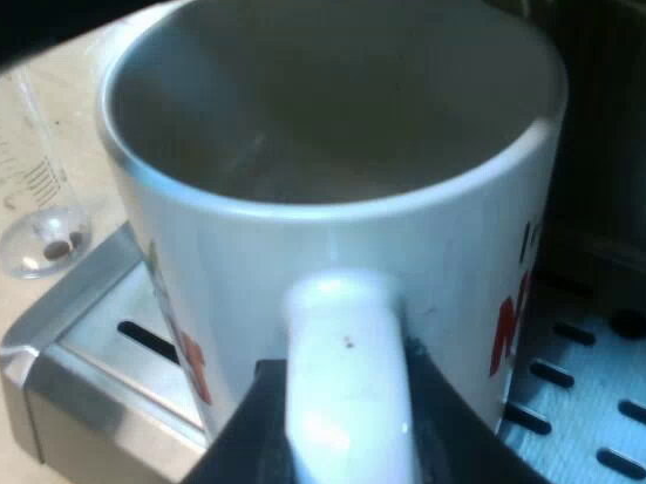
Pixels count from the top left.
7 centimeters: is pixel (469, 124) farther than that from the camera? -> yep
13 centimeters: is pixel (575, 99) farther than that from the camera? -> yep
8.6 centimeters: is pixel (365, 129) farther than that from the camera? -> yep
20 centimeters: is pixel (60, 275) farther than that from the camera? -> yep
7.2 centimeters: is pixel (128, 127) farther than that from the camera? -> yep
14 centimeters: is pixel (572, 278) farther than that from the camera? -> yep
